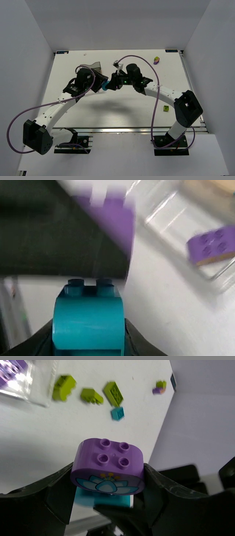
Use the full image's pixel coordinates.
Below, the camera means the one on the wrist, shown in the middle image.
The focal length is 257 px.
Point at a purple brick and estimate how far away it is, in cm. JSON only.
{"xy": [213, 245], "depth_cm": 28.9}
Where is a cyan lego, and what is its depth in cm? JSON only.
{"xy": [88, 328], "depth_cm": 11.1}
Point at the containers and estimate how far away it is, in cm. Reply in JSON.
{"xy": [220, 213], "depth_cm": 31.4}
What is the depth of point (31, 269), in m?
0.088
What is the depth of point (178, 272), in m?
0.326
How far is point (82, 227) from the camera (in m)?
0.093
